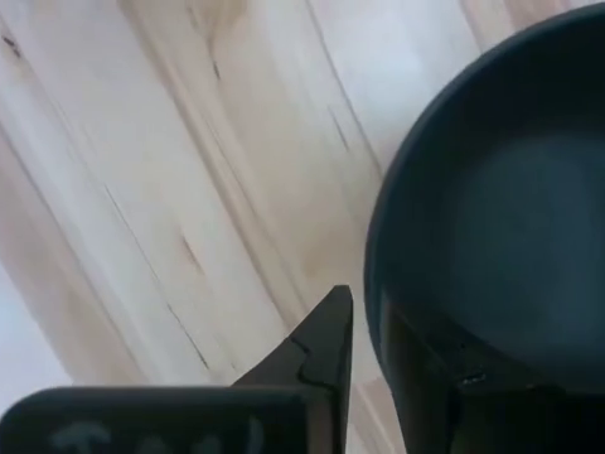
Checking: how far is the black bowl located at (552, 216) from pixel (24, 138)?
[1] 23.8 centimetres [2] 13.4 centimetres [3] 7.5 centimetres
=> 1
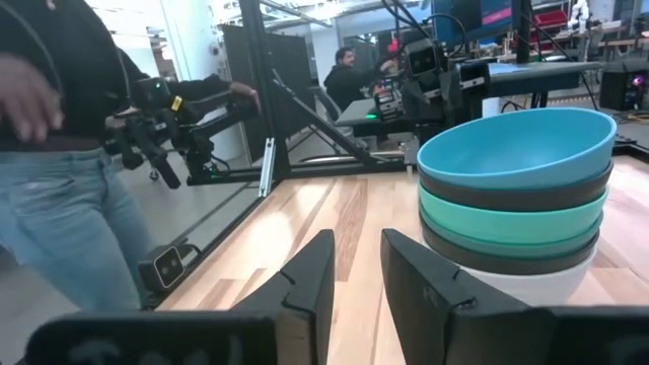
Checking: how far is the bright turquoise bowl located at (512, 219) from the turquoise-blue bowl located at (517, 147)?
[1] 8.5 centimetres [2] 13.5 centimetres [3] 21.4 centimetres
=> 2
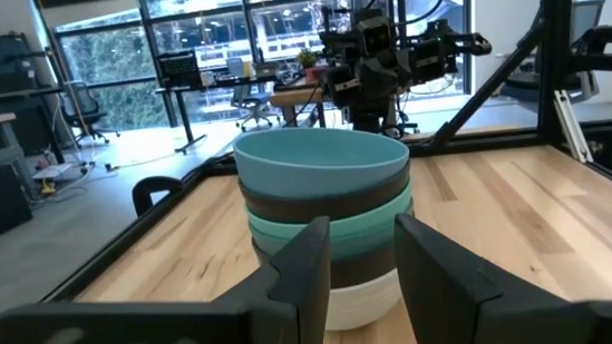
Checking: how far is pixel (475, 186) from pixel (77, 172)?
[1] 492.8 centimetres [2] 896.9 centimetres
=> 1
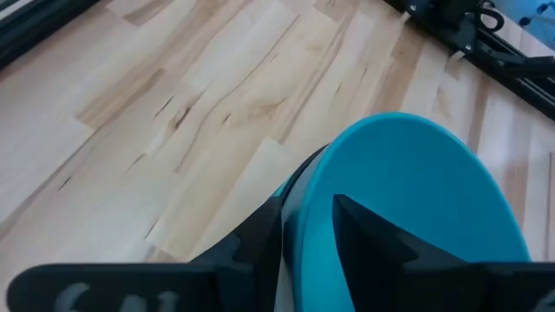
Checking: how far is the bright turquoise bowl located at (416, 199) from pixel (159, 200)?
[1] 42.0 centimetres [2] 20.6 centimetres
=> 2
